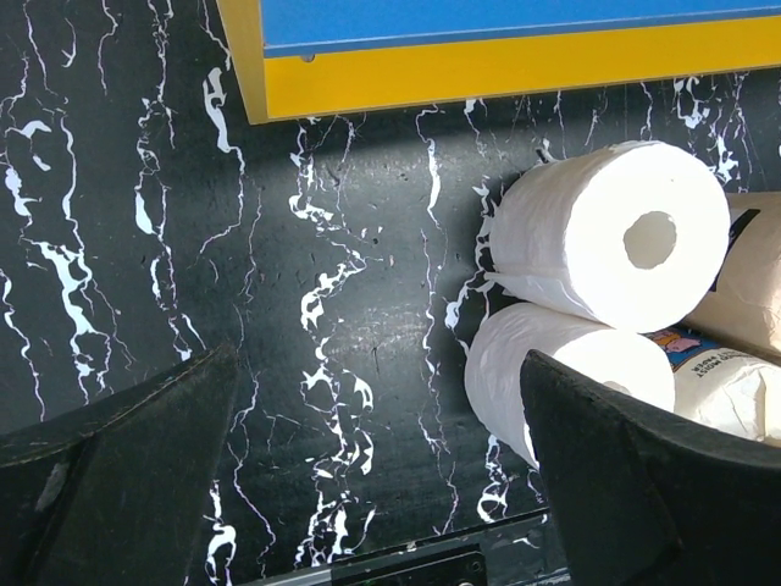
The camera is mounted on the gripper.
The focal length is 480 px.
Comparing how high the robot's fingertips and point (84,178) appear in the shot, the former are lower.
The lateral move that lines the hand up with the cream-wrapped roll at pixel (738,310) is 23.2 cm right.
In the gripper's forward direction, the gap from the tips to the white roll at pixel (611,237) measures 11.8 cm.
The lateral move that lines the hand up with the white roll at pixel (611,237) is 13.1 cm right.
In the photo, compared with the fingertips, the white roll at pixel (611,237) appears higher.
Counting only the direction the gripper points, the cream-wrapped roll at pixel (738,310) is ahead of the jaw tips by 11.0 cm.
